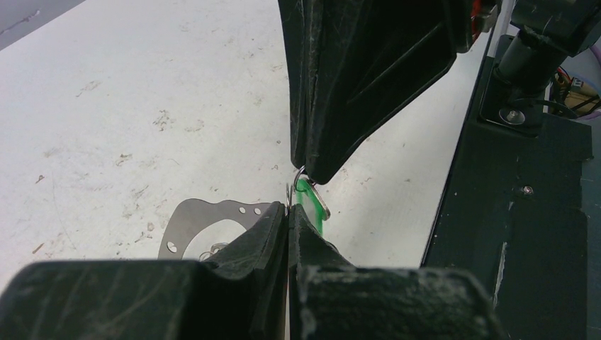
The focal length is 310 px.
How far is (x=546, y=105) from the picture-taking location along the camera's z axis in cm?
38.4

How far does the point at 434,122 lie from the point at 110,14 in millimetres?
587

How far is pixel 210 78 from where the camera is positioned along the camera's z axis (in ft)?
1.457

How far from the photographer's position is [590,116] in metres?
0.383

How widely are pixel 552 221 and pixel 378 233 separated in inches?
7.03

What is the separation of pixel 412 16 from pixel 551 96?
1.414ft

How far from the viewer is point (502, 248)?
0.295 metres

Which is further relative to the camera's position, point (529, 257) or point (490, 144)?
point (490, 144)

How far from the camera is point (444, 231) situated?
30.6 cm

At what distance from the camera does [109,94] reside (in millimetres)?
432

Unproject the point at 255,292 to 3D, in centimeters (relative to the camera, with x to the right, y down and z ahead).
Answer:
(-0.9, 2.4, 6.1)

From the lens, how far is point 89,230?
317 mm

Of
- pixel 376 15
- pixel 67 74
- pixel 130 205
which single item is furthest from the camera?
pixel 67 74

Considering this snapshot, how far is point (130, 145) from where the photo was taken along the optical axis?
0.379m

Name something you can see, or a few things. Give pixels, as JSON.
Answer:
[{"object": "green-tagged key", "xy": [310, 204]}, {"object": "keyring", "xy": [215, 249]}]

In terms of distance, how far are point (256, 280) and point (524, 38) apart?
44.8cm

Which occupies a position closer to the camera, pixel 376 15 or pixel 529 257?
pixel 376 15

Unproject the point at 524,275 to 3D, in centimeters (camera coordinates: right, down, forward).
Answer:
(20.9, 9.4, 28.0)
